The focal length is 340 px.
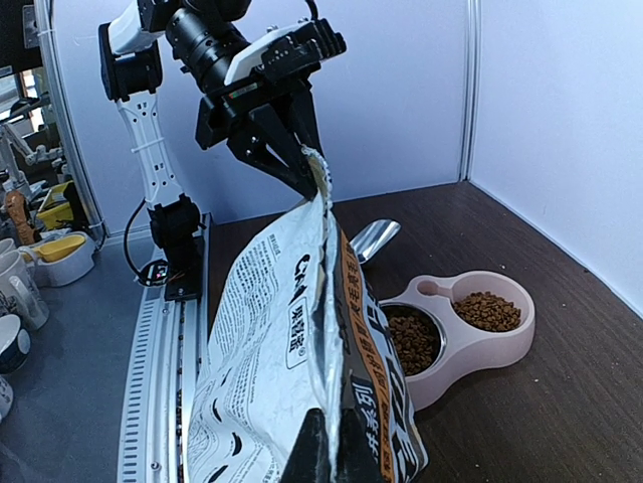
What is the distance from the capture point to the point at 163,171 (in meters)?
0.508

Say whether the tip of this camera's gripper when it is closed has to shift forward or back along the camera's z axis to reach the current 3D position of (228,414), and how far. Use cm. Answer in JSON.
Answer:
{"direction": "forward", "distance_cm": 7.3}

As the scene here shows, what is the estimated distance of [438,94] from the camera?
815 mm

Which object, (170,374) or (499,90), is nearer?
(170,374)

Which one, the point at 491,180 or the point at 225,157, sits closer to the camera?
the point at 225,157

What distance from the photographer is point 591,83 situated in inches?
18.51

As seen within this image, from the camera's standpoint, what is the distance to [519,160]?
72.5 centimetres

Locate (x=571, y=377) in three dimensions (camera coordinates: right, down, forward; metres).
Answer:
(0.339, 0.191, 0.361)

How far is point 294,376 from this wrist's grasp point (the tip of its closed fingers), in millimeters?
51

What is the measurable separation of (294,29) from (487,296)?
0.456 m

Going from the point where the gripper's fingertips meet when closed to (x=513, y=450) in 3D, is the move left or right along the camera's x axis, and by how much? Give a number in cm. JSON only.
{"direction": "right", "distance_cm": 21.2}

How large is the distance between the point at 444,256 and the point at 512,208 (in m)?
0.316

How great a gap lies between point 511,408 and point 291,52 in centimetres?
43.6

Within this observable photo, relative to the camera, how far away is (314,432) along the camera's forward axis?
0.076 m

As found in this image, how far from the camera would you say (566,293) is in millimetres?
499

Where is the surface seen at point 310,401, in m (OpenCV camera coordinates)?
(-0.006, 0.064, 0.125)

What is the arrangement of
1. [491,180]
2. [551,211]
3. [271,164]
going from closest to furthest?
[271,164]
[551,211]
[491,180]

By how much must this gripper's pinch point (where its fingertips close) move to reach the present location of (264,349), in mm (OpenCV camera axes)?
(-35, 4, 81)

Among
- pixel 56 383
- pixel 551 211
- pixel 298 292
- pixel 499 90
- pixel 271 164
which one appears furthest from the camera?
pixel 499 90

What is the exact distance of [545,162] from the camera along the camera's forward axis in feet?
2.123

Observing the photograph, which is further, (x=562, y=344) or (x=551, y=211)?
(x=551, y=211)

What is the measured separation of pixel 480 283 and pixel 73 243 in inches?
32.20

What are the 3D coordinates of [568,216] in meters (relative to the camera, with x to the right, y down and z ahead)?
(0.521, -0.049, 0.607)

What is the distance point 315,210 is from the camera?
236mm

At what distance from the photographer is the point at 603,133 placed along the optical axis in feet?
1.564

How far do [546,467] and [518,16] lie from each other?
85.8cm

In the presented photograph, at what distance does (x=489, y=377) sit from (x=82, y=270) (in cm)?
78.7
